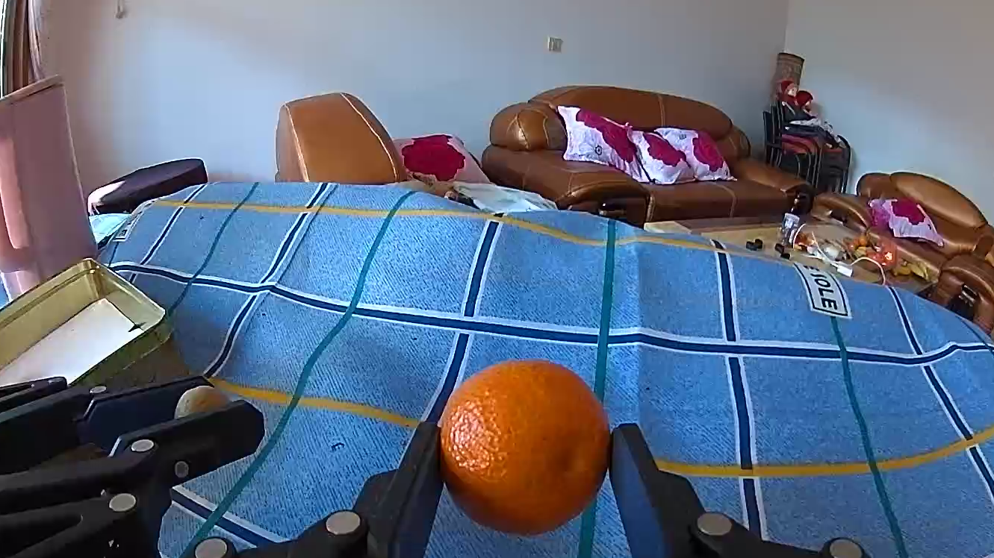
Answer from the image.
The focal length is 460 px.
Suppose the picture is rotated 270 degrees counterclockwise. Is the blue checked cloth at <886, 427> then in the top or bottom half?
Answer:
Bottom.
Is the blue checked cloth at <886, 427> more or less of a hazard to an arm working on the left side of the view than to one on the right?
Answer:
Less.
